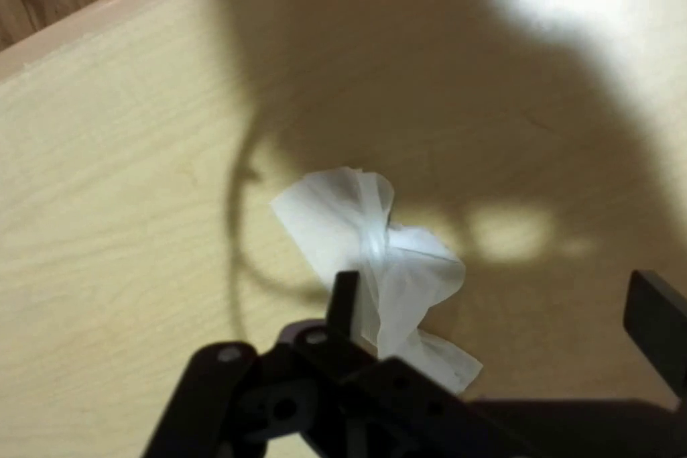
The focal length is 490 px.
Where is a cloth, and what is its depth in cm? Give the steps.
Location: (412, 281)
Edges: (326, 170), (463, 391)
Size in pixels = √((463 − 326)² + (391 − 170)²) = 260 px
Physical size ≈ 16.1 cm
Depth = focal length × physical size ÷ size in pixels = 490 × 16.1 ÷ 260 = 30.3 cm
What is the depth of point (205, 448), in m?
0.08
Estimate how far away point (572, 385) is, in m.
0.29
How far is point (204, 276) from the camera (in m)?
0.33
